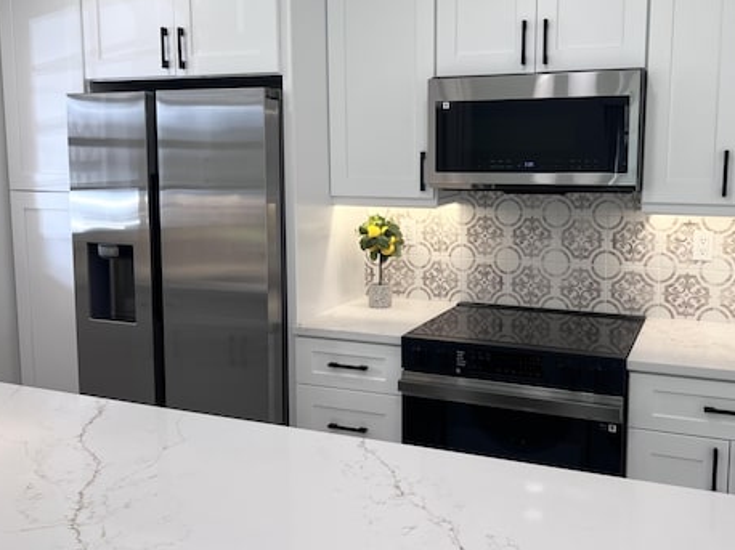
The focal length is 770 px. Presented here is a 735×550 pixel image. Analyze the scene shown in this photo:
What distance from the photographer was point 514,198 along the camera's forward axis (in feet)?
10.5

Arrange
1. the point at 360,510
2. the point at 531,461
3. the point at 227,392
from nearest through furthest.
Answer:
the point at 360,510 < the point at 531,461 < the point at 227,392

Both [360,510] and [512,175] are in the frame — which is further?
[512,175]

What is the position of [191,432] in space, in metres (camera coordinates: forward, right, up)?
(1.73, -0.38, -0.34)

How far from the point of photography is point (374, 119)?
306 centimetres

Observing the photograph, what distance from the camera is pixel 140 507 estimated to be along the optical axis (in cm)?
138

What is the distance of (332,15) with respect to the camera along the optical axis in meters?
3.06

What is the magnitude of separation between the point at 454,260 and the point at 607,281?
0.66 metres

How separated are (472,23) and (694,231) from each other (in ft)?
3.86

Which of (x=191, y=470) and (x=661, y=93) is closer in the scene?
(x=191, y=470)

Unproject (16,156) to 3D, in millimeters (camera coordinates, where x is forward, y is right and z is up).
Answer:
(3477, -1541, 526)

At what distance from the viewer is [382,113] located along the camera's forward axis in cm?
304

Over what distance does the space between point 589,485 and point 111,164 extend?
237cm

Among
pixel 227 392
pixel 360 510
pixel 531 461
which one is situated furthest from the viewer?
pixel 227 392

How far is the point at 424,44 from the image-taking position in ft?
9.60

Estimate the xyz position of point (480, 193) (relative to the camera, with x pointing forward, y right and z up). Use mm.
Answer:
(3254, 483, 349)

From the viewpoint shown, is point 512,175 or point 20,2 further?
point 20,2

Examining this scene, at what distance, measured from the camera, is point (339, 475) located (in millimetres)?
1486

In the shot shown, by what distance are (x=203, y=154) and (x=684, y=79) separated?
5.79 feet

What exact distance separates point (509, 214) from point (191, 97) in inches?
53.7

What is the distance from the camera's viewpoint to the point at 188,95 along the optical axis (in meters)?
2.93

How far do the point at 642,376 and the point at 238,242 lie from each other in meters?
1.54

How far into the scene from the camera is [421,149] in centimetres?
298
